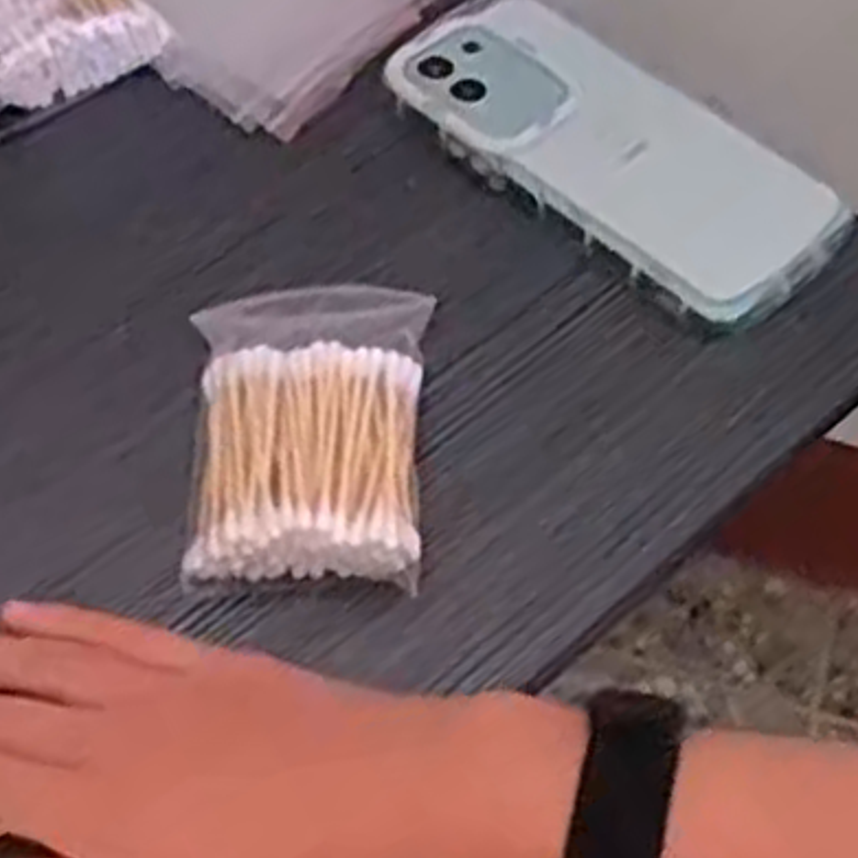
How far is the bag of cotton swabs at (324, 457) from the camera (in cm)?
43.8
